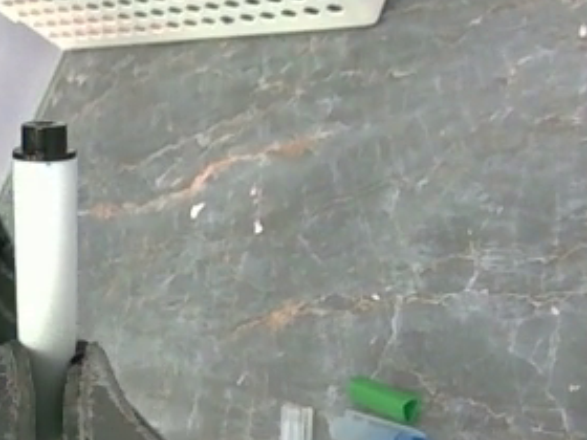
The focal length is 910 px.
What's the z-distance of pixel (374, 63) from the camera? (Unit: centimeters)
about 51.4 centimeters
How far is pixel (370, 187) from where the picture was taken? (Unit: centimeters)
about 47.9 centimeters
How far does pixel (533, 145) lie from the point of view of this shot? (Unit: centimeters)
about 44.6 centimeters
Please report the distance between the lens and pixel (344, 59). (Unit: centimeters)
about 52.6 centimeters
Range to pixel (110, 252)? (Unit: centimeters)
about 55.5 centimeters
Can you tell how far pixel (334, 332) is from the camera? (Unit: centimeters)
about 45.2 centimeters
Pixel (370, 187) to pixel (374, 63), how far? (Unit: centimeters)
about 7.6 centimeters
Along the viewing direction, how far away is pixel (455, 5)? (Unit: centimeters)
about 50.4 centimeters
